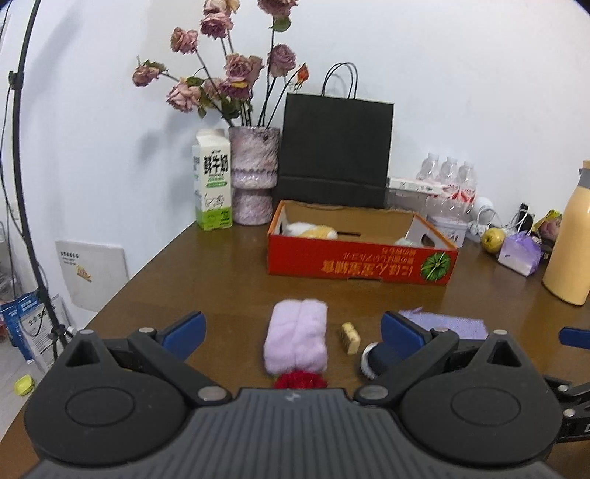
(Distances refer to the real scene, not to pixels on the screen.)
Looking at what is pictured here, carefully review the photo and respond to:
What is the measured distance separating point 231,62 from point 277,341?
0.499 meters

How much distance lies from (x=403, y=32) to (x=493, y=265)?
0.667 meters

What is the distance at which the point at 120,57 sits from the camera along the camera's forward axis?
601mm

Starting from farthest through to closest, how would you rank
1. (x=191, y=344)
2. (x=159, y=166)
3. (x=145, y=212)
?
(x=145, y=212)
(x=159, y=166)
(x=191, y=344)

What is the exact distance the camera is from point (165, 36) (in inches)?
22.89

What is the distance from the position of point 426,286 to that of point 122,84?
3.272 feet

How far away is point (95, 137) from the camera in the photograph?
2.320 ft

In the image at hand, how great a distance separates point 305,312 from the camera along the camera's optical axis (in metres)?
0.251

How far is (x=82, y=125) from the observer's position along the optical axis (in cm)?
68.9

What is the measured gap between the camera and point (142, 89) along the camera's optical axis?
649mm

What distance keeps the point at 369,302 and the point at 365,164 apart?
34.6 centimetres

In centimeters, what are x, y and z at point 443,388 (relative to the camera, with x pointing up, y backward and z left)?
(-3.7, -5.6, -3.8)

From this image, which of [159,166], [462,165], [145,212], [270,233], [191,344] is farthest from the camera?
[145,212]

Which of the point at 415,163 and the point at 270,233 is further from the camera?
the point at 415,163

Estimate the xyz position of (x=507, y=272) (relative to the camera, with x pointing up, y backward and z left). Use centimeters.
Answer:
(-6.3, -50.4, -50.6)

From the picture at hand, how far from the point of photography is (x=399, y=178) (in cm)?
61.8

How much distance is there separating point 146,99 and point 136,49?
0.191 m

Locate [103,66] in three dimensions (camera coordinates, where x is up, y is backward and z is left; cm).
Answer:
(60.6, -60.8, 64.1)

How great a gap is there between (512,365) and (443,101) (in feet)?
2.605

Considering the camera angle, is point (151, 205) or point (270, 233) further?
point (151, 205)

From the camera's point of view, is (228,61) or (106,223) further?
(106,223)

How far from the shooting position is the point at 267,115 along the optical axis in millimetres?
675

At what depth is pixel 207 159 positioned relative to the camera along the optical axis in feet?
1.851
